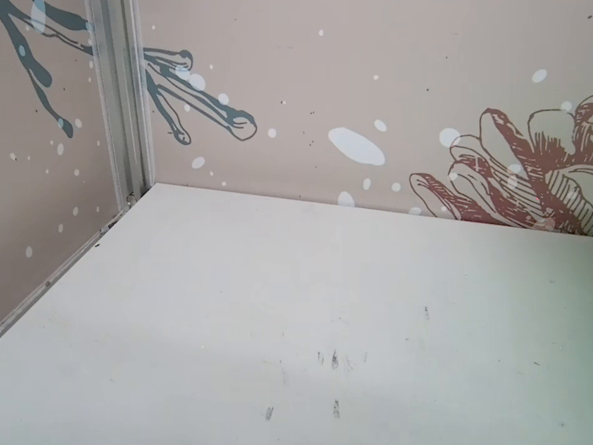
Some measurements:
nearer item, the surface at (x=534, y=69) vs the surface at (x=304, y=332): surface at (x=304, y=332)
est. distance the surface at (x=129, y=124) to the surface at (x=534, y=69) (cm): 41.7
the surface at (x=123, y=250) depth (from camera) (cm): 37.5
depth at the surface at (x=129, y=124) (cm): 48.8
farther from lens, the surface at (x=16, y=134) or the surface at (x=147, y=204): surface at (x=147, y=204)
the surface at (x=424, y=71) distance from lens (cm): 45.9
